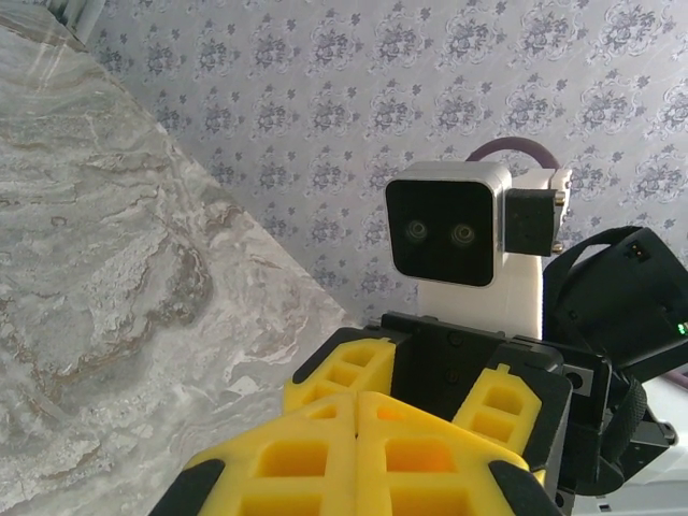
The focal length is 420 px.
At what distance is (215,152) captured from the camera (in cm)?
62.3

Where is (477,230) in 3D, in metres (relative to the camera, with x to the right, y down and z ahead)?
(0.044, -0.009, 0.137)

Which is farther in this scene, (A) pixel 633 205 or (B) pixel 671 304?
(A) pixel 633 205

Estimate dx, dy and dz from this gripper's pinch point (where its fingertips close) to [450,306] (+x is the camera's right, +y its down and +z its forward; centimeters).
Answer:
(4.2, -1.5, 7.7)

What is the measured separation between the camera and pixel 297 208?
24.96 inches

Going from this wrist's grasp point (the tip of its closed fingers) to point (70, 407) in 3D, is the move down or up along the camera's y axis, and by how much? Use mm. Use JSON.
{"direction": "down", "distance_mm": 77}

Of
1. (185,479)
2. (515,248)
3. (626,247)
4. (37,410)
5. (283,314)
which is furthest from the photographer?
(283,314)

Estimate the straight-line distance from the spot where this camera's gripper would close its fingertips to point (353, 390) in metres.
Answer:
0.030

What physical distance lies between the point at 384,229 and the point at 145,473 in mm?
421

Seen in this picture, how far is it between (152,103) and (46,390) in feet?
1.473

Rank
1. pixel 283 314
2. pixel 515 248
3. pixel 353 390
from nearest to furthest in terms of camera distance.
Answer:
1. pixel 353 390
2. pixel 515 248
3. pixel 283 314

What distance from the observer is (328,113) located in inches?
22.45

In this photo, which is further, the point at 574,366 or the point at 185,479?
the point at 574,366

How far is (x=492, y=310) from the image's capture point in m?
0.164

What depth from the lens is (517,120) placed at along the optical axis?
1.727 feet

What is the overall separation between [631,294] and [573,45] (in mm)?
444

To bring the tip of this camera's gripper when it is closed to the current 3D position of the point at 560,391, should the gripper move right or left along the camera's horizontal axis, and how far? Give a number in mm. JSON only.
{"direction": "right", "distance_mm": 58}

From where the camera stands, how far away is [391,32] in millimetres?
511

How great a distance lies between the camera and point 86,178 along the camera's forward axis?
43.5cm

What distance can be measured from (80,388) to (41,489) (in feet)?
0.232

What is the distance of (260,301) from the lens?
0.520 m

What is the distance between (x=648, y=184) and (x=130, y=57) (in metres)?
0.719

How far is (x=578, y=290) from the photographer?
0.177 meters

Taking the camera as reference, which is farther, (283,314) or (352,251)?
(352,251)

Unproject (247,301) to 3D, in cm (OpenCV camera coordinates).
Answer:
(-11.2, 5.2, 50.4)

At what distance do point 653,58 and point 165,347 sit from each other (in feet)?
2.012

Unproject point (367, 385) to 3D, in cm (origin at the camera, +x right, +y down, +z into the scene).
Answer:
(0.8, 3.8, 12.7)
